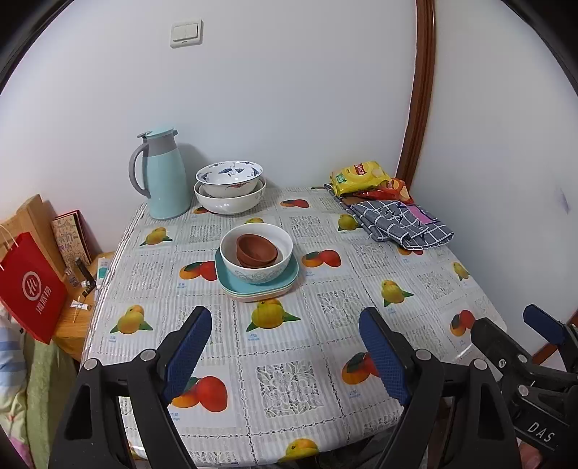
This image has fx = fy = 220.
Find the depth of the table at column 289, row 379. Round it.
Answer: The table at column 289, row 379 is at a depth of 0.27 metres.
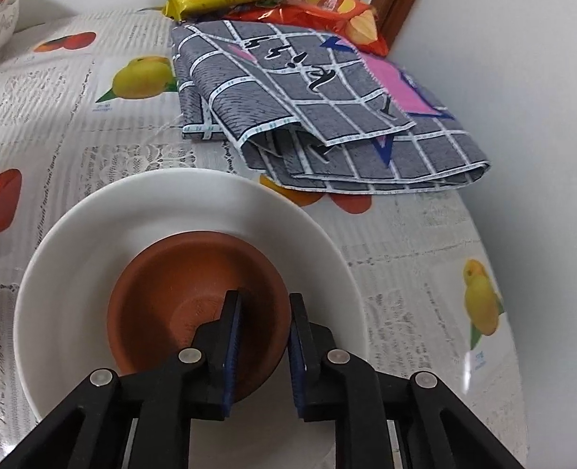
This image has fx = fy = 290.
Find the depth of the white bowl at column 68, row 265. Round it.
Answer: The white bowl at column 68, row 265 is at a depth of 0.08 metres.
